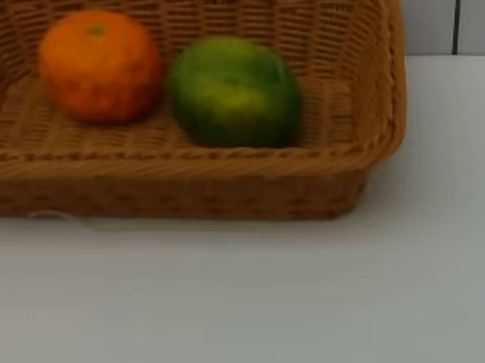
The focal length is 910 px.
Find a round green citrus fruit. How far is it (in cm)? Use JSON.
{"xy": [236, 94], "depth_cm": 52.6}
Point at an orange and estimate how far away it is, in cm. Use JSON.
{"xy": [101, 67], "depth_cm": 54.7}
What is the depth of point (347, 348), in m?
0.480
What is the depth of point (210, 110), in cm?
52.9
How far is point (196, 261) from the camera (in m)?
0.525
